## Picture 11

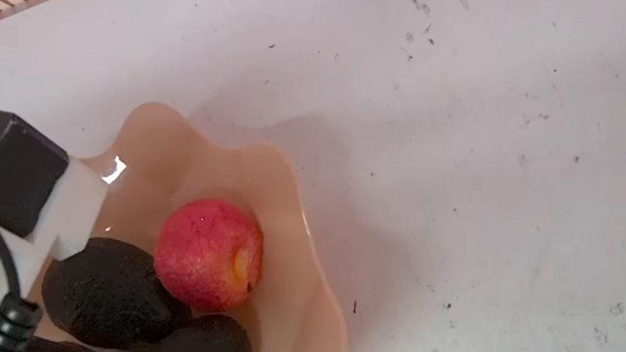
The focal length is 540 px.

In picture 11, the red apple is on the left.
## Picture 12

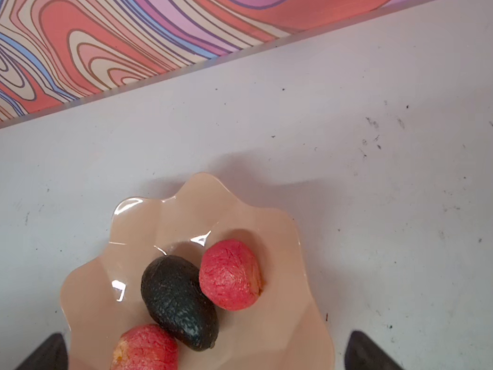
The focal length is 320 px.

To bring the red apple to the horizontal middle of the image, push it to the right.
